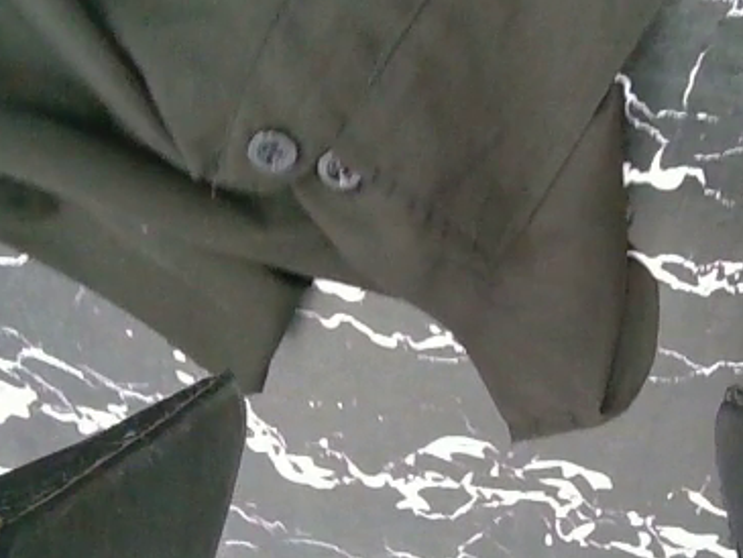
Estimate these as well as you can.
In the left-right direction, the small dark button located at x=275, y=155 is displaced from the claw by 5 centimeters left.
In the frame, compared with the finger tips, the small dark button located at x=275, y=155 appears higher.
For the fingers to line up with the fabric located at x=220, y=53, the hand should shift 6 centimeters left.
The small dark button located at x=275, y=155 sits 21 centimeters from the camera.
